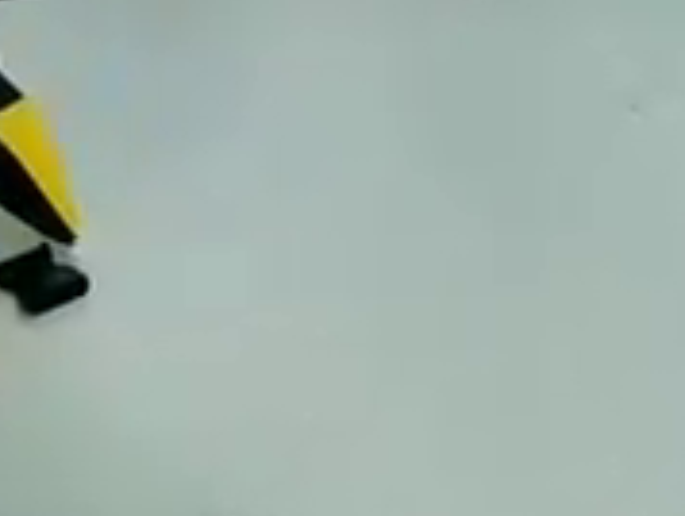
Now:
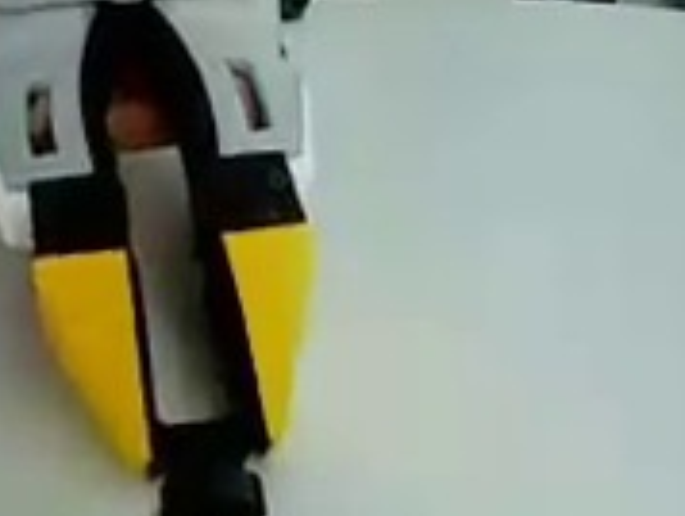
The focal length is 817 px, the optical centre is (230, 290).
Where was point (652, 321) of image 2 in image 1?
[223, 279]
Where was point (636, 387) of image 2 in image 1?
[189, 350]
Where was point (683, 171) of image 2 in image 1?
[305, 116]
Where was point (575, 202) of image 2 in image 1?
[175, 170]
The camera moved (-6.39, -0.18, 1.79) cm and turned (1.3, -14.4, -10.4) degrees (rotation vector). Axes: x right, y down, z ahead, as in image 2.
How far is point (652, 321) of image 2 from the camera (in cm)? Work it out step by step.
Match in image 1: (223, 279)
Lens distortion: too large to triangulate
Depth ≈ 21.2 cm
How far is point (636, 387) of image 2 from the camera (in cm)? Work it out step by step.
Match in image 1: (189, 350)
Lens distortion: too large to triangulate
Depth ≈ 18.7 cm
